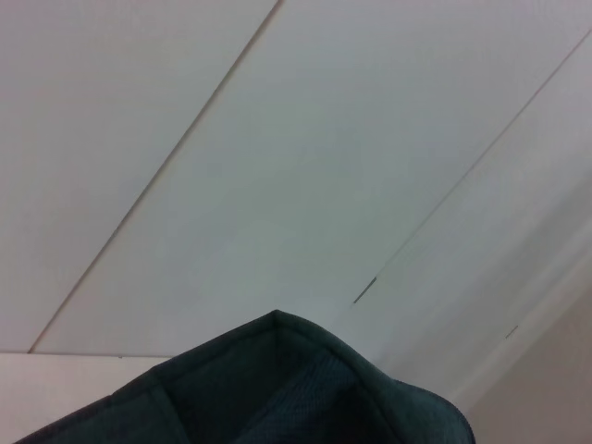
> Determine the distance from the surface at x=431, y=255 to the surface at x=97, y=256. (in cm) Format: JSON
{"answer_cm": 47.3}
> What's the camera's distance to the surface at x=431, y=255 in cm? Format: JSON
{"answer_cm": 74.7}
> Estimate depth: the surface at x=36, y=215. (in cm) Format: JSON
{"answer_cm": 35.0}
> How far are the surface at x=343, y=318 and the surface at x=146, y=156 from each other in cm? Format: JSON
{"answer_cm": 42.0}
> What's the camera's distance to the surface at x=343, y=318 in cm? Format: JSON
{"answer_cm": 71.9}
